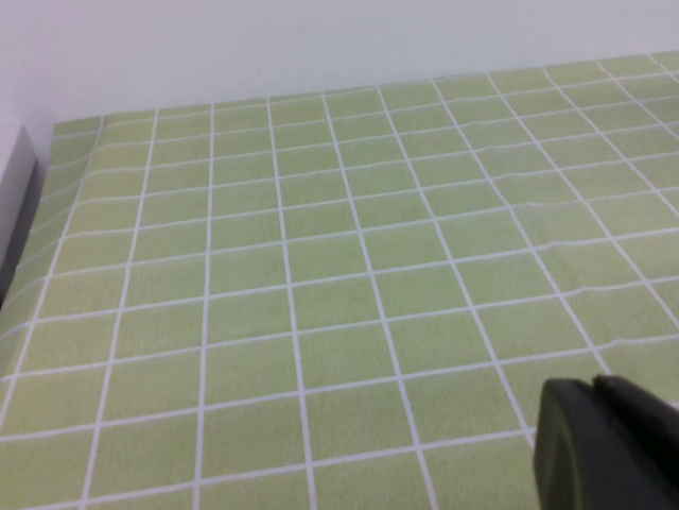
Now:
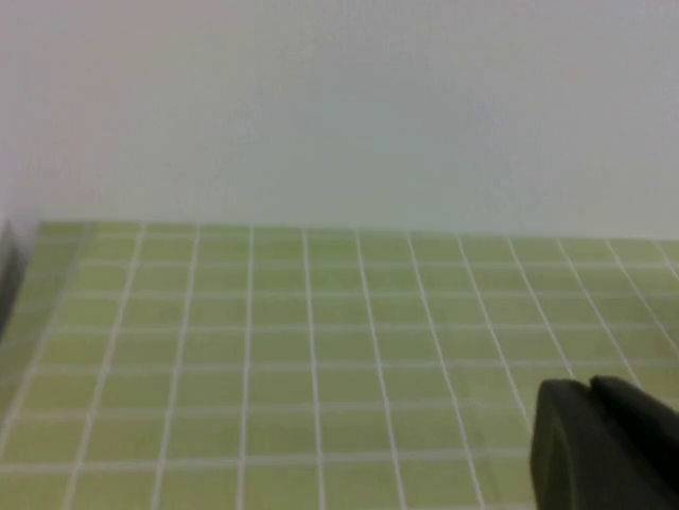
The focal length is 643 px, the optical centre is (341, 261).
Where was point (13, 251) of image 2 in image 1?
[34, 163]
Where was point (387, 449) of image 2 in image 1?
[437, 253]
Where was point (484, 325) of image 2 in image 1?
[527, 142]
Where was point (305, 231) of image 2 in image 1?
[323, 94]
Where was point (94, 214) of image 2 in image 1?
[106, 106]
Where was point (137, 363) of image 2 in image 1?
[165, 219]
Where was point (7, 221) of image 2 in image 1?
[22, 128]
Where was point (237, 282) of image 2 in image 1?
[259, 144]
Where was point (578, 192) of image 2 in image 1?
[611, 0]
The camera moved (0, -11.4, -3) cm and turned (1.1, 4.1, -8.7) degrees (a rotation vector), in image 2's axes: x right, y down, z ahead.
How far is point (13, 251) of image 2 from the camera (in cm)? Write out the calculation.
In image 1: (34, 163)
Lens distortion: small
Without the rotation = (34, 163) rotated by (-1.1, -4.1, 8.7) degrees = (-5, 122)
Parallax in y = 122 - 251 = -129 px
Pixels from centre = 122 - 261 = -139 px
Depth = (focal length * move down - pixels from centre * move ahead) / parallax = (643 * (-11.4) - (-139) * (-3)) / (-129) = (-7330.2 - 417) / (-129) = -7747.2 / (-129) = 60.1 cm
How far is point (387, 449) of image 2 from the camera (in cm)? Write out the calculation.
In image 1: (437, 253)
Lens distortion: small
Without the rotation = (437, 253) rotated by (-1.1, -4.1, 8.7) degrees = (390, 276)
Parallax in y = 276 - 449 = -173 px
Pixels from centre = 276 - 261 = 15 px
Depth = (focal length * move down - pixels from centre * move ahead) / parallax = (643 * (-11.4) - 15 * (-3)) / (-173) = (-7330.2 - (-45)) / (-173) = -7285.2 / (-173) = 42.1 cm
